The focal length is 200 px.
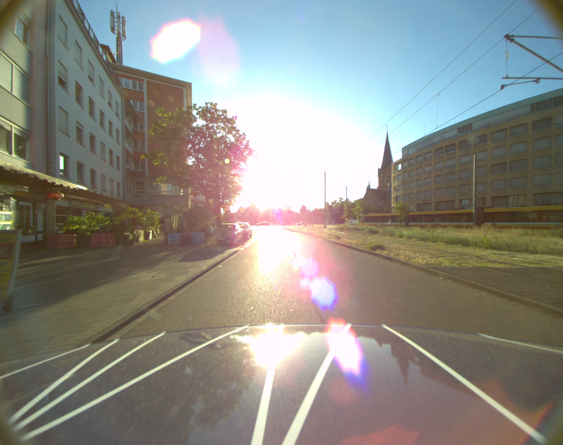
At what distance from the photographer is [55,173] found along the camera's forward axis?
1189 centimetres

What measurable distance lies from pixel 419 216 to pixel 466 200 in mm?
20825

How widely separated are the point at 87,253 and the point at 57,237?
10.2 ft

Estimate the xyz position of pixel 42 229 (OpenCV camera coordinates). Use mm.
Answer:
(-13333, 258, 10961)

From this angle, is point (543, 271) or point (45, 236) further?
point (45, 236)

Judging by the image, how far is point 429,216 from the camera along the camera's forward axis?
38.6 metres

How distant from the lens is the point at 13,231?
9130mm

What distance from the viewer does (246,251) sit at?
1153 centimetres

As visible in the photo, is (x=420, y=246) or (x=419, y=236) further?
(x=419, y=236)

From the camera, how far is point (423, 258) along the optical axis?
8.05 meters

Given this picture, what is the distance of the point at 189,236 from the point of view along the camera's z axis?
13780 millimetres

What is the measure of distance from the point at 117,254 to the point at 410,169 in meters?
72.3

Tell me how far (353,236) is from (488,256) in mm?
10429

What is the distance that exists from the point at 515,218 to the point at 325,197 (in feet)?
90.9

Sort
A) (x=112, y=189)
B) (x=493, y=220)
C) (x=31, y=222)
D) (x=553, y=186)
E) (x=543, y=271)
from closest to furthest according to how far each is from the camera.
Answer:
1. (x=543, y=271)
2. (x=31, y=222)
3. (x=112, y=189)
4. (x=493, y=220)
5. (x=553, y=186)

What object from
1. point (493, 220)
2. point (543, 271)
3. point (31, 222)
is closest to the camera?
point (543, 271)

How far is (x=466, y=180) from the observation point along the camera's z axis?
154 feet

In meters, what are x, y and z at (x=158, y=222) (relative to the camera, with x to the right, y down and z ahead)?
(-11.32, -0.23, 18.10)

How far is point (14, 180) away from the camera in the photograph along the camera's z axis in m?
8.92

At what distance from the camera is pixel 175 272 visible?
6.65 meters

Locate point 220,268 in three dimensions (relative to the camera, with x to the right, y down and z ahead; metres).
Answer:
(-2.29, 1.63, 7.33)

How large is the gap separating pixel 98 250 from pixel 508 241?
24122 mm

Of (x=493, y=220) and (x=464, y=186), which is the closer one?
(x=493, y=220)
